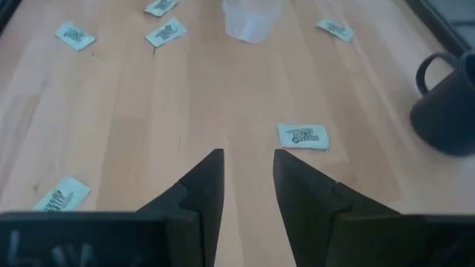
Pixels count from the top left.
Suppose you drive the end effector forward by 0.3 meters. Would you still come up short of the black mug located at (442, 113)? No
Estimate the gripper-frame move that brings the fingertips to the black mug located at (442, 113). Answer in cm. right by 24.4; down by 3.4; forward by 18.5
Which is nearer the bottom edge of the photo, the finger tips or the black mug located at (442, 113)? The finger tips
